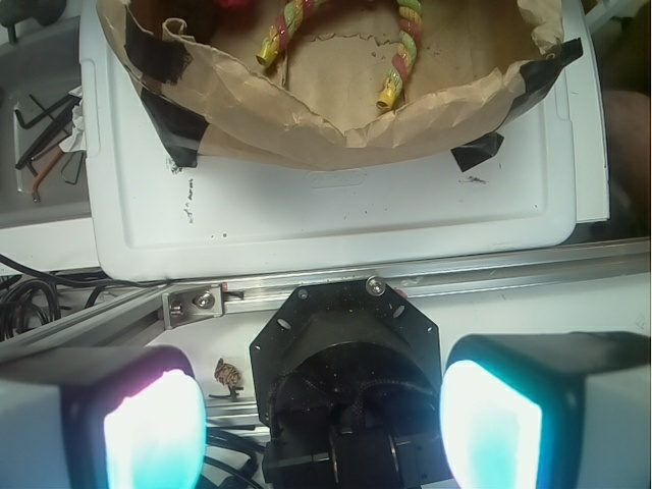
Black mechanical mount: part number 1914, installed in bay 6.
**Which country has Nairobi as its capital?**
Kenya

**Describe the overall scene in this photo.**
An open brown paper bag with black patches sits on a white plastic surface, with a colourful rope inside it. Below are metal rails, a black mechanical mount and dark cables, with two glowing gripper fingers at the bottom corners. Some small tools lie in a grey tray at the upper left.

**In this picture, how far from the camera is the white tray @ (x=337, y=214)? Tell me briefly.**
The depth is 296 mm.

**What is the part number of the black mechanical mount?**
1914

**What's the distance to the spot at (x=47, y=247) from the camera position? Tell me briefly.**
The camera is 312 mm from the spot at (x=47, y=247).

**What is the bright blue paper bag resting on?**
The bag is brown, not blue; it rests on a white plastic surface.

